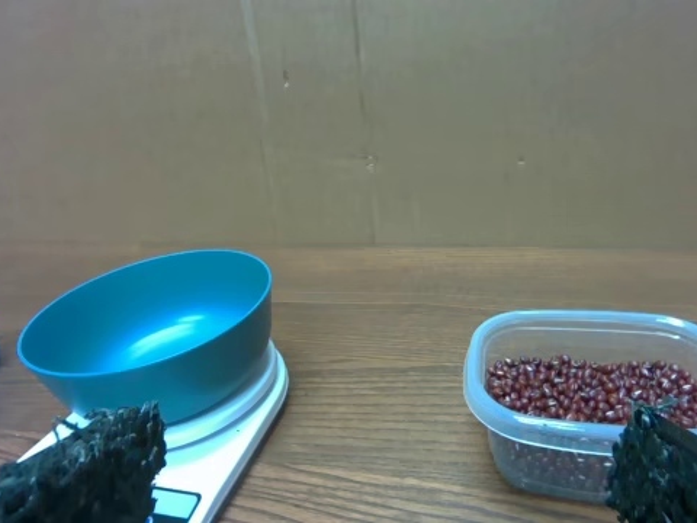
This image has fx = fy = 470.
Question: If the image were rotated 180 degrees, which side would the scale at 214,442 be on, right or left?
Answer: Right

Question: Were the bowl at 156,334 exchanged with an item placed at the very middle of the picture, in which direction, left or right, would the item be carried?
Answer: Left

